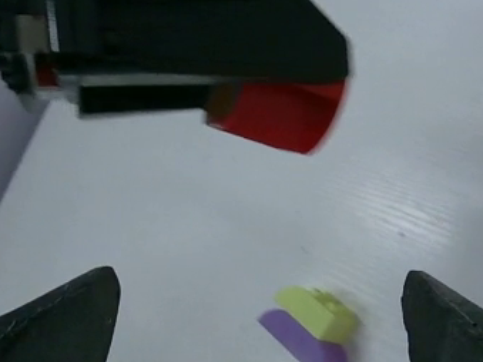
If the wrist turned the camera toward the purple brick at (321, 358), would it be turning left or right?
Right.

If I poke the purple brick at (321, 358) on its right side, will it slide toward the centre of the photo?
Yes.

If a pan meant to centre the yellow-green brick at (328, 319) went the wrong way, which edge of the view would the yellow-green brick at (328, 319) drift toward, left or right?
Right.

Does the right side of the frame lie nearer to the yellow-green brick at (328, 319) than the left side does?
Yes.

